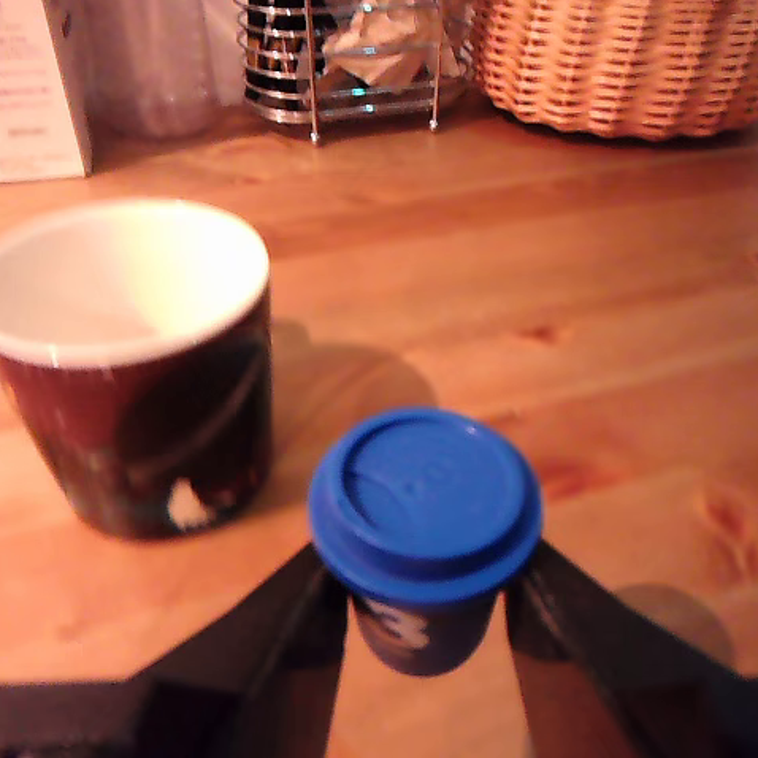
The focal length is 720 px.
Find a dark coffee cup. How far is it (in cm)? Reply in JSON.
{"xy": [119, 371], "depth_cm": 17.8}
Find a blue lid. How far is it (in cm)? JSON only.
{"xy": [425, 505], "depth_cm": 10.6}
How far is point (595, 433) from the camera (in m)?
0.273
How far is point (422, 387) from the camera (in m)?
0.291
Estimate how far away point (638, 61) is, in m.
0.435
